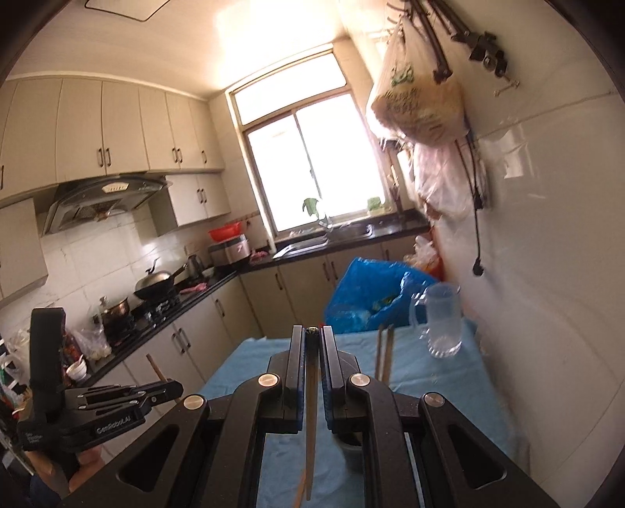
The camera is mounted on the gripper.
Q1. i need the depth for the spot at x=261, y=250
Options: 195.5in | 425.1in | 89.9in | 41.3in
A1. 89.9in

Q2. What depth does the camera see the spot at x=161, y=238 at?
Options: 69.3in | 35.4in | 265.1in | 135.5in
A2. 69.3in

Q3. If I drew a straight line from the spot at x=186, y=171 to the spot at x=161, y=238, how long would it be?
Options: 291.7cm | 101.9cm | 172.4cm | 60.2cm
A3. 60.2cm

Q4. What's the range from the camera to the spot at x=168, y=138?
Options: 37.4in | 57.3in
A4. 57.3in

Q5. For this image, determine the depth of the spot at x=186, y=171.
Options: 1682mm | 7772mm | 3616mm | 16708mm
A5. 1682mm

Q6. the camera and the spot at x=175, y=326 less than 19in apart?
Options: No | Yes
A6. No

